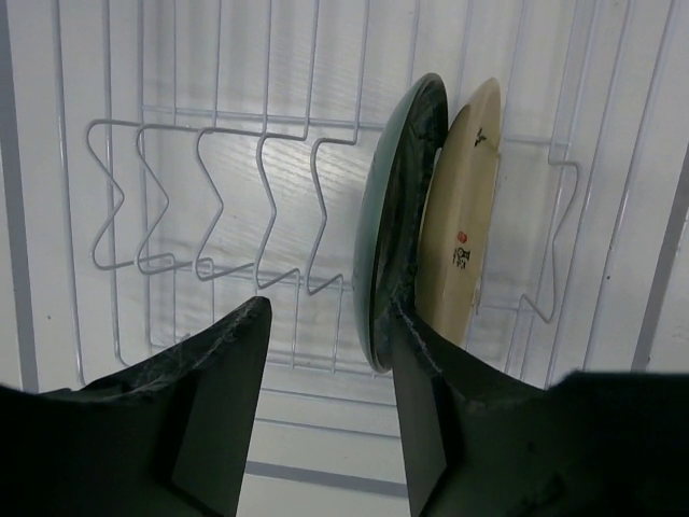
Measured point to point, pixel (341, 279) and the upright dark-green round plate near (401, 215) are 6.4 in apart.
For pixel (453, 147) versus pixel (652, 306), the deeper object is pixel (652, 306).
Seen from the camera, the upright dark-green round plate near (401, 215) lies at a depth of 6.0 in.
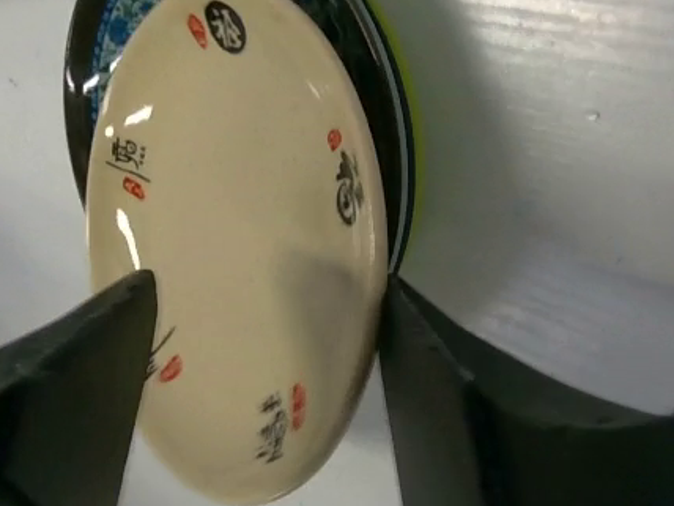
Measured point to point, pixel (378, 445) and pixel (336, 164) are 4.4 in apart.
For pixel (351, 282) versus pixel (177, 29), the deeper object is pixel (177, 29).
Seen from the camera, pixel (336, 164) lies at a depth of 6.0 in.
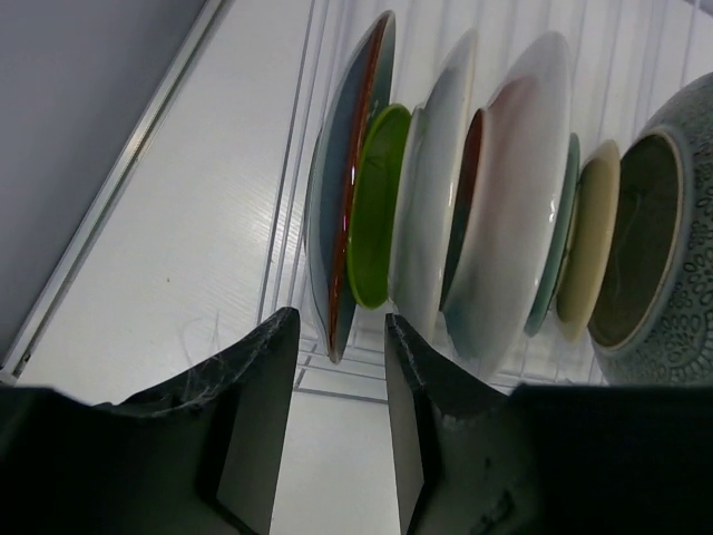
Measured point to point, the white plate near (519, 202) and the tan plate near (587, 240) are 4.1 in apart.
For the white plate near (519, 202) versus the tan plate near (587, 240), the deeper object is the tan plate.
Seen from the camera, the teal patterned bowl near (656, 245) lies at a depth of 9.4 in.
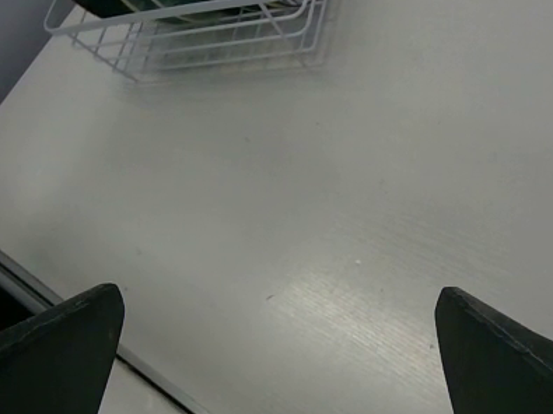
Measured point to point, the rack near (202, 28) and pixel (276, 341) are 14.0 in apart.
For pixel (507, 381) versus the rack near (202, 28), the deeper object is the rack near (202, 28).
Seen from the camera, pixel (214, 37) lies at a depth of 26.2 in.
